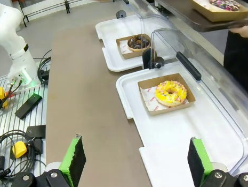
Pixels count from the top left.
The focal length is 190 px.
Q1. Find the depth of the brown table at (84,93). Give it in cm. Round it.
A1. 66cm

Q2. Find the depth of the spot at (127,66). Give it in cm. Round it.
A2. 70cm

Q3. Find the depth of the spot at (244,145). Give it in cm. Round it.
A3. 26cm

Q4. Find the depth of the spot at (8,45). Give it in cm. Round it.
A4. 80cm

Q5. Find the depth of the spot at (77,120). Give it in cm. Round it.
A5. 58cm

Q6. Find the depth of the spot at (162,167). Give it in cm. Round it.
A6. 43cm

